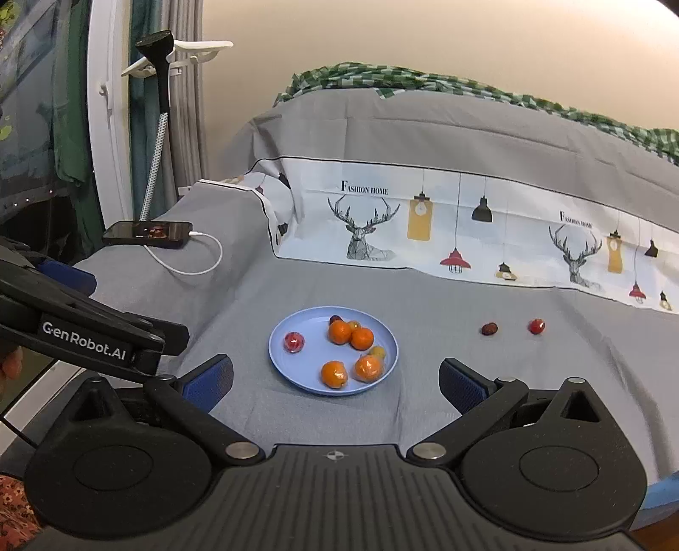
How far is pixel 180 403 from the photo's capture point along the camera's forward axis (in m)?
0.073

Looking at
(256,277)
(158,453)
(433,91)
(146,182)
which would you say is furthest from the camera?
(146,182)

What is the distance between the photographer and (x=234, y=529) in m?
0.036

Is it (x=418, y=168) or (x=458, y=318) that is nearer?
(x=458, y=318)

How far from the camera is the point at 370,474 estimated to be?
51mm

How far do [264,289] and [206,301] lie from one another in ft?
0.549

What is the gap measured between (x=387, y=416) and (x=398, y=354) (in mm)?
104

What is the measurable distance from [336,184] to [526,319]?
0.581m

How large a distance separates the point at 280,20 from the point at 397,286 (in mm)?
987

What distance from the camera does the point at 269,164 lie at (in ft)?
2.794

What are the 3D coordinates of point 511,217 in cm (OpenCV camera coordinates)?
(46.2, -18.1, 73.8)

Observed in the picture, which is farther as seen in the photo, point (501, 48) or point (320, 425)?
point (501, 48)

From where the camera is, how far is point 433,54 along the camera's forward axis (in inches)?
29.82

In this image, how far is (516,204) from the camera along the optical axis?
2.386ft

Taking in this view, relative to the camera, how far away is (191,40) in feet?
2.724

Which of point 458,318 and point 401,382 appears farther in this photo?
point 458,318

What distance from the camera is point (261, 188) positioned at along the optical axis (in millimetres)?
743

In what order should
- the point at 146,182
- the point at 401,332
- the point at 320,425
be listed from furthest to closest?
1. the point at 146,182
2. the point at 401,332
3. the point at 320,425

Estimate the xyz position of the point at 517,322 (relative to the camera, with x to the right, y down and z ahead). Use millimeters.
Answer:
(365, 75, 567)

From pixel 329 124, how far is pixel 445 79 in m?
0.382

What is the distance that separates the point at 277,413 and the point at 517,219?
2.428 feet

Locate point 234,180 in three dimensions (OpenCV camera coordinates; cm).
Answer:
(-28.9, -29.7, 83.3)

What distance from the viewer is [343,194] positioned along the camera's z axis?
83.4 centimetres
